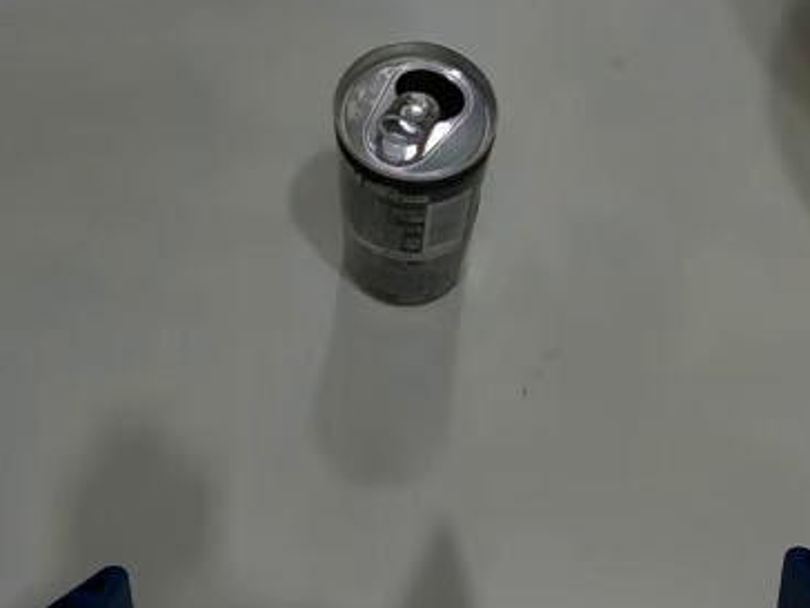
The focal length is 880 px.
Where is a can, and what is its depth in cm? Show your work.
Location: (415, 143)
Edge pixels: (341, 173), (483, 173)
Size in the image = 483 − 341 = 142 px
Actual size ≈ 4.5 cm
Depth = focal length × actual size / size in the image = 880 × 4.5 / 142 = 27.9 cm
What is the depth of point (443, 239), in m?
0.300
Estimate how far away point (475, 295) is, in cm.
35.6
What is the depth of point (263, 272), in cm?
34.9
